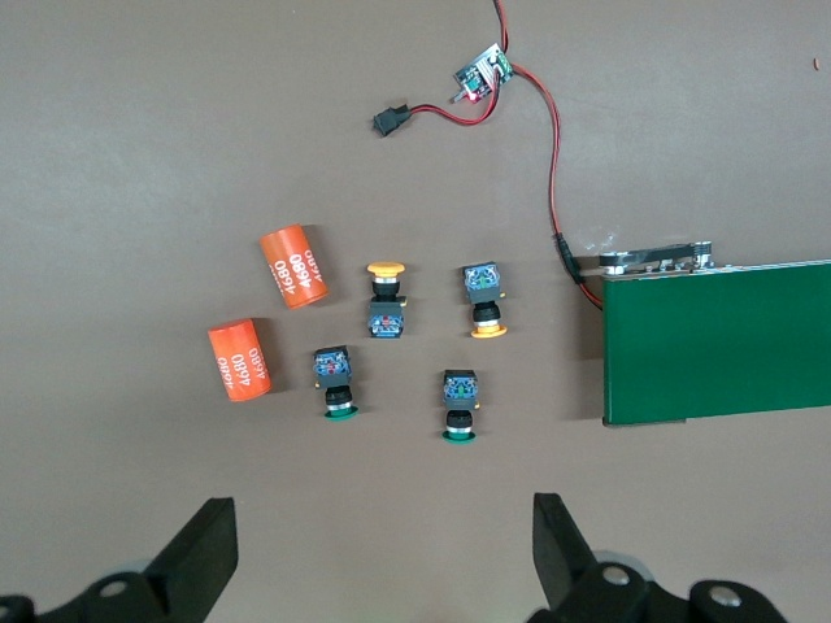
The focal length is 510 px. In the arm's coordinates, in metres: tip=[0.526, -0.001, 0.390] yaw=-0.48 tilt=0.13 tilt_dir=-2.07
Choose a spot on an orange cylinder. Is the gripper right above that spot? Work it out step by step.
Orange cylinder: at (287, 249)
Where the gripper would land: (410, 295)
Gap right in the picture ≈ -0.123 m
Gap up in the picture ≈ 0.056 m
Picture right, in the arm's axes = (cos(yaw), sin(yaw)) = (cos(-0.48), sin(-0.48)) = (0.887, -0.462)
Picture up, in the arm's axes = (-sin(yaw), cos(yaw)) = (0.462, 0.887)
Move = gap right × picture right + gap up × picture up = -0.123 × (0.887, -0.462) + 0.056 × (0.462, 0.887) = (-0.083, 0.106) m
Goal = tip + move = (0.526, -0.001) + (-0.083, 0.106) = (0.443, 0.105) m
Distance to move = √((-0.083)² + 0.106²) = 0.135 m
Lined up (within 0.02 m)? 0.135 ≥ 0.02, so no
